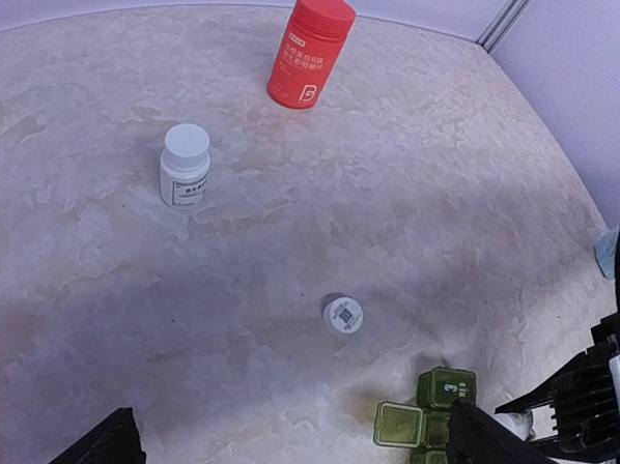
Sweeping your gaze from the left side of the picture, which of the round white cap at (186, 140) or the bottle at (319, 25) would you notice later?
The bottle

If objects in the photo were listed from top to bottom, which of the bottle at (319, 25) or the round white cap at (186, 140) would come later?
The round white cap

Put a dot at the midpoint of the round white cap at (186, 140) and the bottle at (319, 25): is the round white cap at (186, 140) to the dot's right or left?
Left

